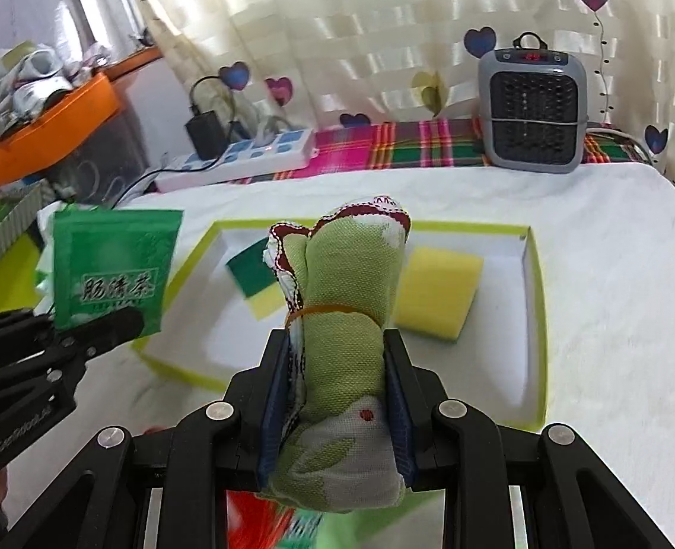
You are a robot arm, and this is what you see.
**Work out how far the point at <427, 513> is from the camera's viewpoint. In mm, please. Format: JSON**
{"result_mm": 150}

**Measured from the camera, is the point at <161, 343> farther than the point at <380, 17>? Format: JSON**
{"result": false}

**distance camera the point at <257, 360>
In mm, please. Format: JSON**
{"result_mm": 253}

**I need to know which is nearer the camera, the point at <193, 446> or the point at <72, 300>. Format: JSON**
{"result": "point at <193, 446>"}

